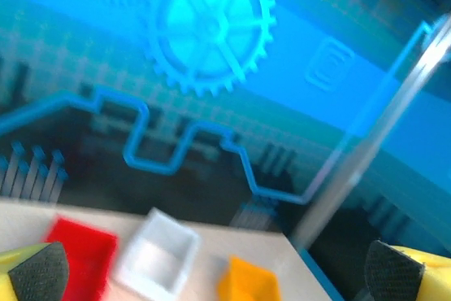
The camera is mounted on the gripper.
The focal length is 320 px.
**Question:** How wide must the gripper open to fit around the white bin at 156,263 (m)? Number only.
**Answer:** 0.13

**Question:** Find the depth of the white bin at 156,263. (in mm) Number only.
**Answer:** 683

